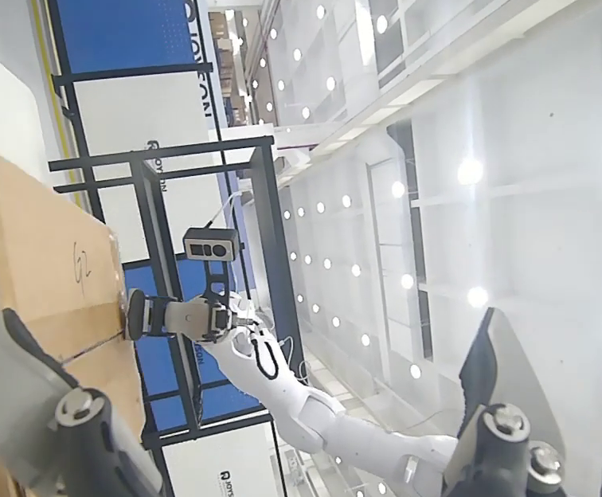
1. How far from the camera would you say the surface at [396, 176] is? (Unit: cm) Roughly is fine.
Its depth is about 582 cm.
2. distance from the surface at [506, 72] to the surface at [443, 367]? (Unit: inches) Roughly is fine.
It comes to 160 in.
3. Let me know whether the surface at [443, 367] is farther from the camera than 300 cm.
Yes.
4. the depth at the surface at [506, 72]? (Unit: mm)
4976 mm, roughly.
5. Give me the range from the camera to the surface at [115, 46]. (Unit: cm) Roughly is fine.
Roughly 301 cm.
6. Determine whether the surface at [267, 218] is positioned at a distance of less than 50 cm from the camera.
No.
